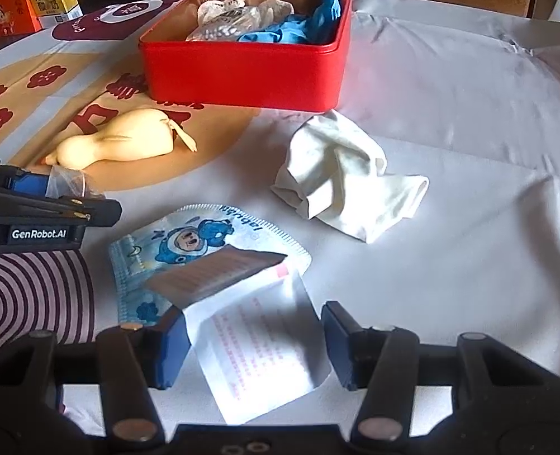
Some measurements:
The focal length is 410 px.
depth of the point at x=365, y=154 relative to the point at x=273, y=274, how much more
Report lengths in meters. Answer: 0.107 m
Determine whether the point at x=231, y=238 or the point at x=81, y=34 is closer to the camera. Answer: the point at x=231, y=238
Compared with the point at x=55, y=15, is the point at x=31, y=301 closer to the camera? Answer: yes
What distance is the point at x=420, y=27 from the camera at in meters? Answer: 0.469 m
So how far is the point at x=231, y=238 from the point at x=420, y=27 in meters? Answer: 0.411 m
